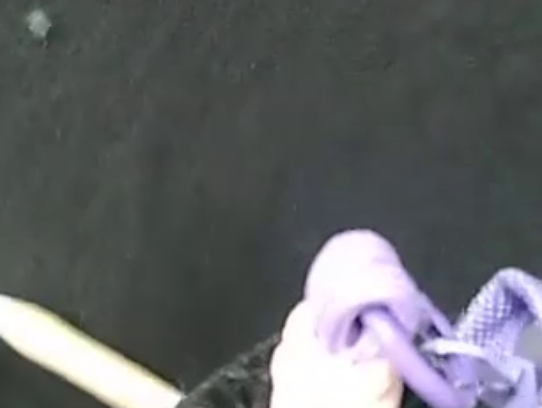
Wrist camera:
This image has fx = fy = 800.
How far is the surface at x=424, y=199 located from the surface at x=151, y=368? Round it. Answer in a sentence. A straight line from the surface at x=424, y=199 to the surface at x=151, y=368 would be 10 cm long.
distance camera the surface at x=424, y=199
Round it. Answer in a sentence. From the lens, the surface at x=424, y=199 is about 25 cm away.
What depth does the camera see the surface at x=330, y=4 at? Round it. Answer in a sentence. The range from the camera to the surface at x=330, y=4 is 25 cm.
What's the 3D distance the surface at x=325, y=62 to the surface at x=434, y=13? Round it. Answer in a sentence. The straight-line distance between the surface at x=325, y=62 and the surface at x=434, y=13 is 4 cm.
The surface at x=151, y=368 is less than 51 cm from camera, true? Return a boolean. True
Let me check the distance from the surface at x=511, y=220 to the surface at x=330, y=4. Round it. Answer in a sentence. The real-world distance between the surface at x=511, y=220 and the surface at x=330, y=4 is approximately 9 cm.
